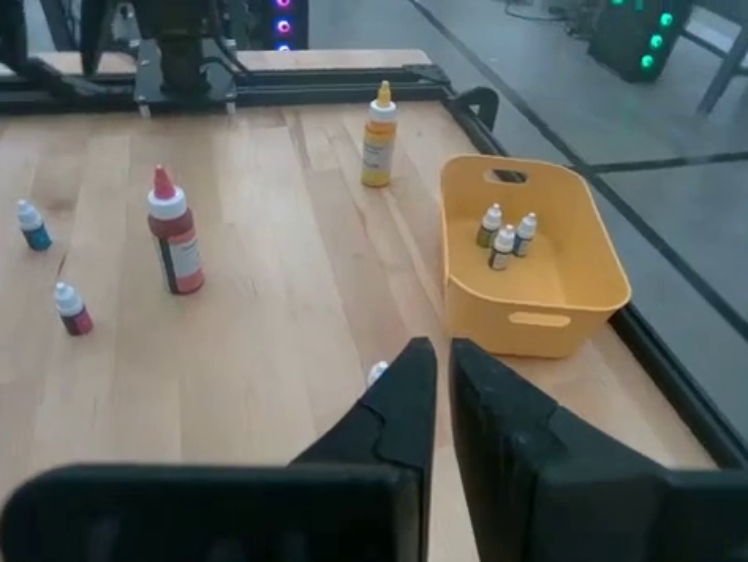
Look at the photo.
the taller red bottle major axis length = 112 mm
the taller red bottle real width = 33 mm
